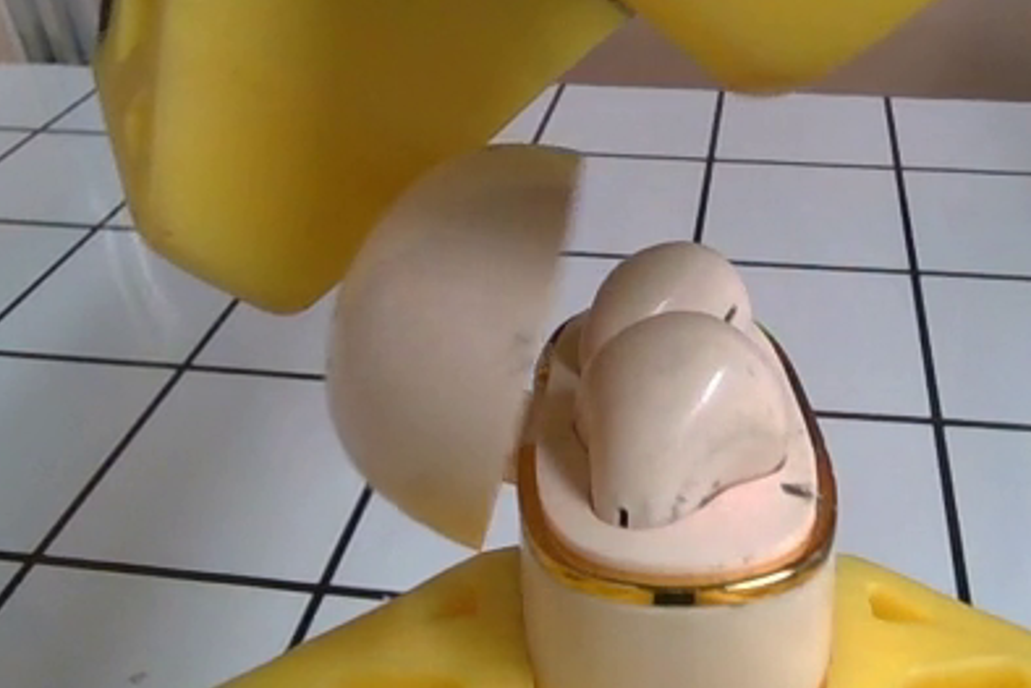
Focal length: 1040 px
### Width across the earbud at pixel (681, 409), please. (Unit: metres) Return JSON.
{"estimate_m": 0.014}

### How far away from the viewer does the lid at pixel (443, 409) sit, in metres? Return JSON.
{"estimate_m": 0.064}

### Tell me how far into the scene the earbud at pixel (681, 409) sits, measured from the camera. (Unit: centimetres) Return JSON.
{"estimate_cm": 6.4}

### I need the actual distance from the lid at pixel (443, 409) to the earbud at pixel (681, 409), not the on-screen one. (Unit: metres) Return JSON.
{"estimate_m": 0.015}

